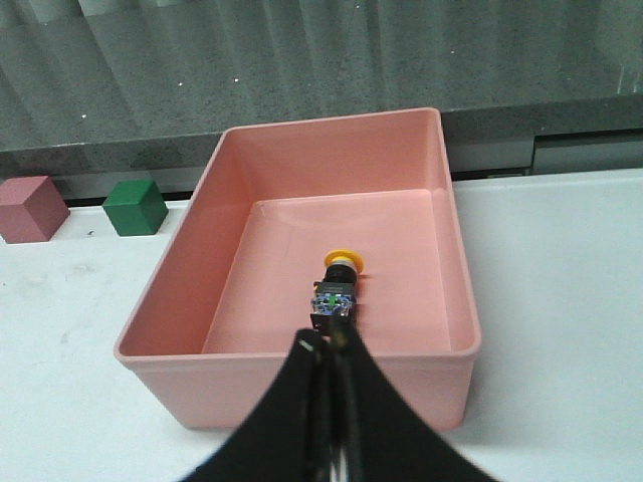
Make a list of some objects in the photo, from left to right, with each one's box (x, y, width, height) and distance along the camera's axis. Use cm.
1. pink cube: [0, 176, 69, 68], 60.5 cm
2. green cube: [102, 180, 66, 56], 57.5 cm
3. pink plastic bin: [116, 108, 364, 322], 47.8 cm

